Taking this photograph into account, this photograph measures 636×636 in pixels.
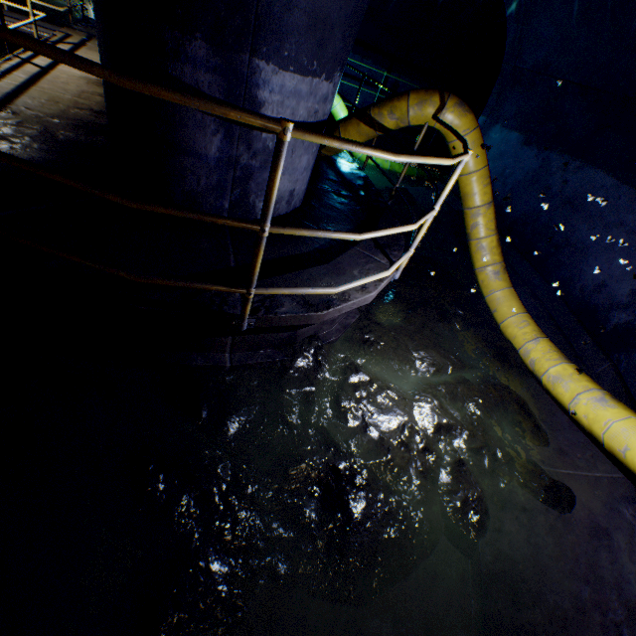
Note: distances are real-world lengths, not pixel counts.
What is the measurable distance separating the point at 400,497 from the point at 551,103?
7208mm

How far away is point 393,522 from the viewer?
2.34 m

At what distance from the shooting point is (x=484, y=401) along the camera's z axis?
345cm

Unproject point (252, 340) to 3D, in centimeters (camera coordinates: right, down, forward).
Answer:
(-57, 20, 281)

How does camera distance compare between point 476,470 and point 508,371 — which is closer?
point 476,470

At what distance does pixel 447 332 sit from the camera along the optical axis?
4.29 meters

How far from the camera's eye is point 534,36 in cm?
588

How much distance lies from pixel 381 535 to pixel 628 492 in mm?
2481

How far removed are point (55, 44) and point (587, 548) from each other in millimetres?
9783

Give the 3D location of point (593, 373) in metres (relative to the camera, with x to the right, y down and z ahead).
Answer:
(3.61, 0.72, 4.17)

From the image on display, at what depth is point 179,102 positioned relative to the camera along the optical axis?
1.28 metres

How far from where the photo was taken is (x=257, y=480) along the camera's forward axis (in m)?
2.34

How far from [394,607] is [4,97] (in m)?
6.00

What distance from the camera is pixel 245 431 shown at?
100 inches

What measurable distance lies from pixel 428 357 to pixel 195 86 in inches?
132

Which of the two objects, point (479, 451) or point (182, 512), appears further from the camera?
point (479, 451)

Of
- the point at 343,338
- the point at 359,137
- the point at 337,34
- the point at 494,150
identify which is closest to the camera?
the point at 337,34

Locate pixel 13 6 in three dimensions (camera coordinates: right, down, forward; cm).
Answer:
(-514, -526, 537)

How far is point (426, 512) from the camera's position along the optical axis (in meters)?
2.56

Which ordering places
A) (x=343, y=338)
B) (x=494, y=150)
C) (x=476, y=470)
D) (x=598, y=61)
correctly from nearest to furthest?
(x=476, y=470)
(x=343, y=338)
(x=598, y=61)
(x=494, y=150)

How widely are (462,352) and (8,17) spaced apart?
381 inches

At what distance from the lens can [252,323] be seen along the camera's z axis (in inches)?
89.7
